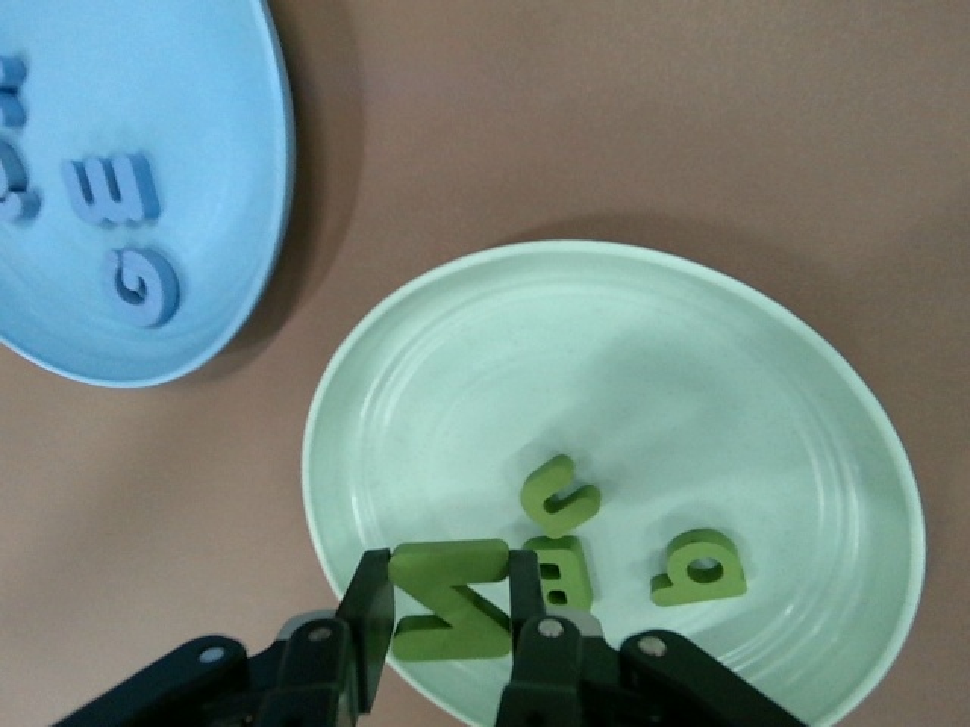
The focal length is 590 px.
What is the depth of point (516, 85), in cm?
17.7
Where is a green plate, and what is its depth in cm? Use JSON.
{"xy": [611, 473], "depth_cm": 20.3}
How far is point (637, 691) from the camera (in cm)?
10.3
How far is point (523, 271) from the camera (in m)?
0.18
